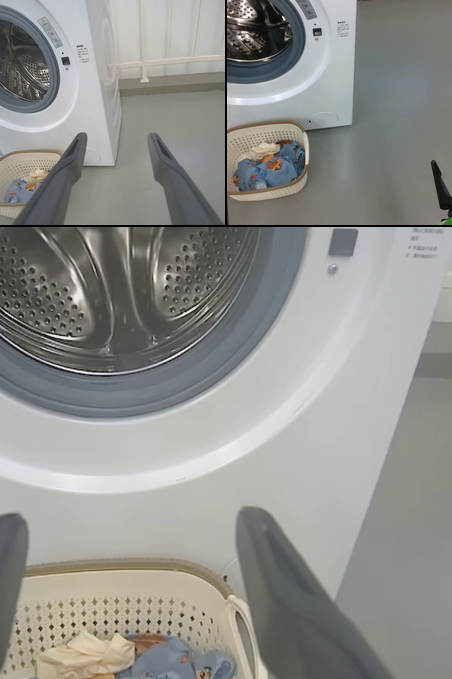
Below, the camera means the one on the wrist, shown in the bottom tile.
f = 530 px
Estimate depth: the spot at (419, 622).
72.4 cm
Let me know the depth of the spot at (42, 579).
53.9 cm
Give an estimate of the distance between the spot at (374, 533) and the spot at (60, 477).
52.7 cm
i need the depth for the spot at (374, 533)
86.3 cm
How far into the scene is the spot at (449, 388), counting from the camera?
139.5 cm
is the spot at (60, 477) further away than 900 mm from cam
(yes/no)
no
